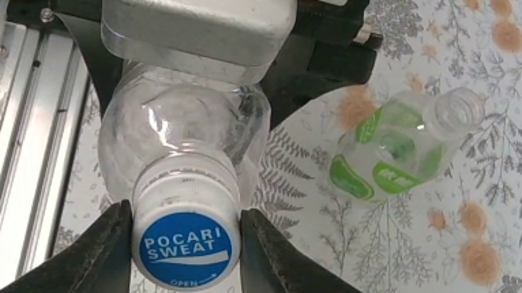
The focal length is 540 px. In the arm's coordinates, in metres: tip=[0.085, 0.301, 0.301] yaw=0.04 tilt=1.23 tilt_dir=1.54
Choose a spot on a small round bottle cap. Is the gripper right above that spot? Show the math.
Small round bottle cap: at (184, 206)
Where the gripper would land: (185, 219)
Offset right in the picture: about -0.003 m
Offset up in the picture: about 0.000 m
Picture right, in the arm's axes = (cos(yaw), sin(yaw)) = (cos(0.04), sin(0.04)) = (0.999, 0.040)
Picture up, in the arm's axes = (-sin(yaw), cos(yaw)) = (-0.040, 0.999)
Move = offset right * picture right + offset up * picture up = -0.003 * (0.999, 0.040) + 0.000 * (-0.040, 0.999) = (-0.003, 0.000) m
Target = tip + move = (0.085, 0.301) + (-0.003, 0.000) = (0.082, 0.301) m
Length of the move = sqrt((-0.003)^2 + 0.000^2) = 0.003 m
Lined up (within 0.02 m)? 0.003 < 0.02, so yes
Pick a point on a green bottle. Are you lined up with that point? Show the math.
Green bottle: at (402, 146)
Where the gripper would land: (185, 219)
Offset right in the picture: about 0.194 m
Offset up in the picture: about 0.103 m
Picture right, in the arm's axes = (cos(yaw), sin(yaw)) = (cos(0.04), sin(0.04)) = (0.999, 0.040)
Picture up, in the arm's axes = (-sin(yaw), cos(yaw)) = (-0.040, 0.999)
Move = offset right * picture right + offset up * picture up = 0.194 * (0.999, 0.040) + 0.103 * (-0.040, 0.999) = (0.190, 0.111) m
Target = tip + move = (0.085, 0.301) + (0.190, 0.111) = (0.275, 0.412) m
Length of the move = sqrt(0.190^2 + 0.111^2) = 0.220 m
Lined up (within 0.02 m)? 0.220 >= 0.02, so no
